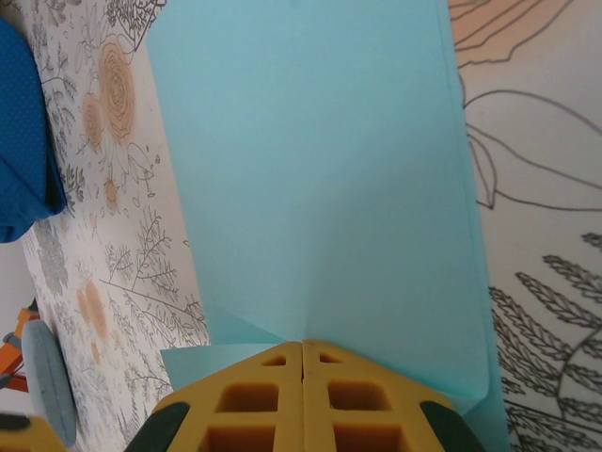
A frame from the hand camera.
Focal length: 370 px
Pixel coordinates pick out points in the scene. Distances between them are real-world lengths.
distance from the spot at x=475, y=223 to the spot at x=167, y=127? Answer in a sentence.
The real-world distance between the spot at x=475, y=223 and the spot at x=167, y=127 is approximately 107 mm.

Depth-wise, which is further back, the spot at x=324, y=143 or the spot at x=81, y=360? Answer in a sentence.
Comparing the spot at x=324, y=143 with the spot at x=81, y=360, the object at greater depth is the spot at x=81, y=360.

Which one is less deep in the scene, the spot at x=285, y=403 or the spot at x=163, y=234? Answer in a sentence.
Between the spot at x=285, y=403 and the spot at x=163, y=234, the one more in the foreground is the spot at x=285, y=403.

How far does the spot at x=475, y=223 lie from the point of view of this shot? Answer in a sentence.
From the viewpoint of this photo, the spot at x=475, y=223 is 58 mm away.

